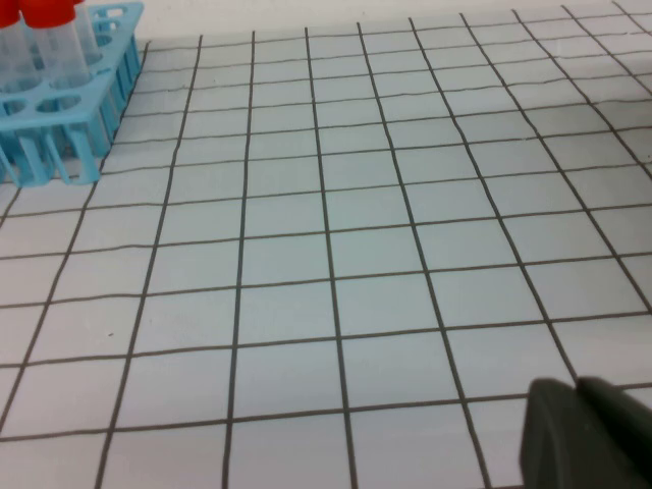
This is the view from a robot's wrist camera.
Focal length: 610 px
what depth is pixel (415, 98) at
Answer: About 46.3 centimetres.
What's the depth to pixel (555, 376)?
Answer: About 26.8 centimetres.
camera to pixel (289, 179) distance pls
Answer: About 38.7 centimetres.
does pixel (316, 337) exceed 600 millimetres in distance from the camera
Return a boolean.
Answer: False
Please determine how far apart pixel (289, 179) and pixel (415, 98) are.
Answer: About 13.7 centimetres.
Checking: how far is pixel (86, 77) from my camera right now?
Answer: About 38.6 centimetres.
